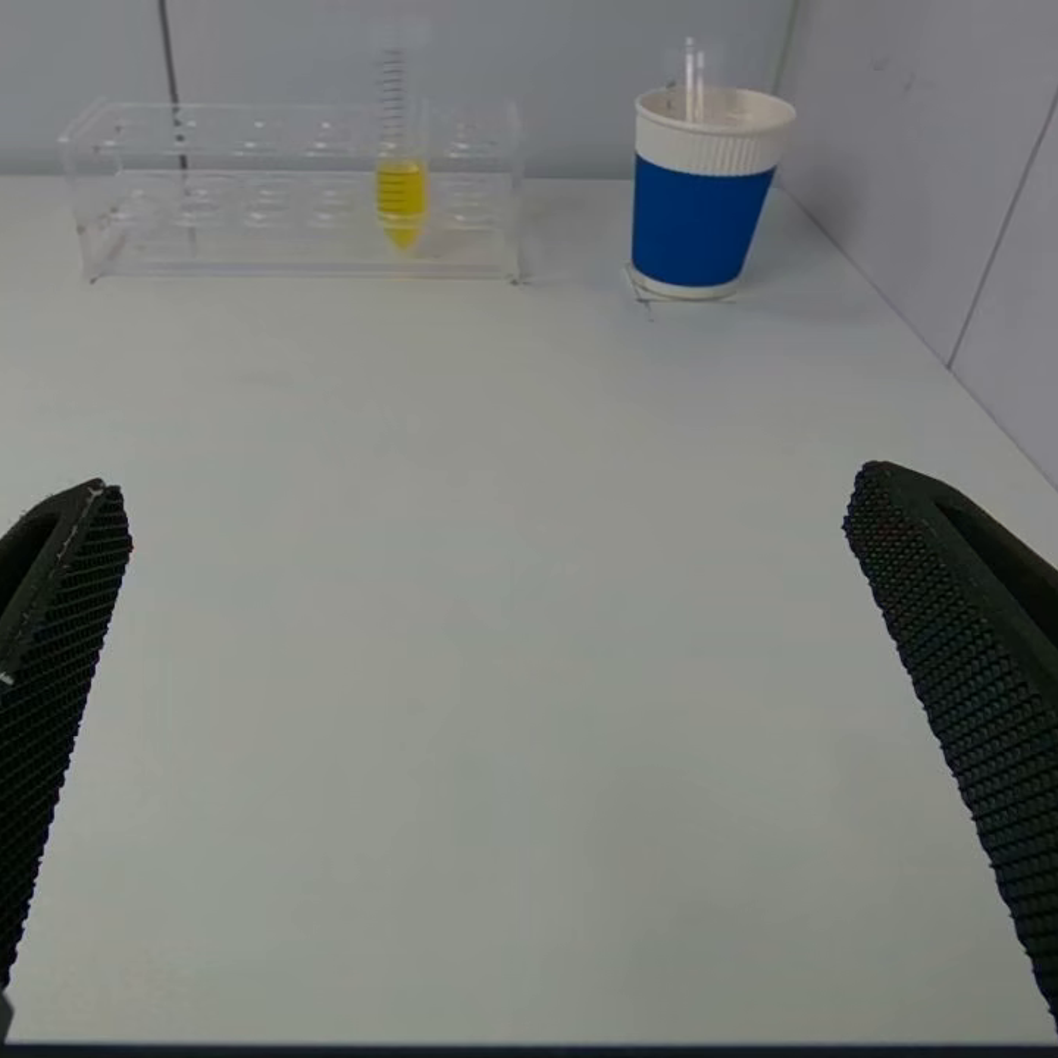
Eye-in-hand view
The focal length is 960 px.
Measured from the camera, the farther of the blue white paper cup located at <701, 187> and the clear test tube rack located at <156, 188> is the clear test tube rack.
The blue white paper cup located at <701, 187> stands 8.9 cm high.
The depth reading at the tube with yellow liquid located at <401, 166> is 49.9 cm.
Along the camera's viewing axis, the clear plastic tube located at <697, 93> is 48.9 cm out.
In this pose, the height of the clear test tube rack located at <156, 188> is 5.5 cm.
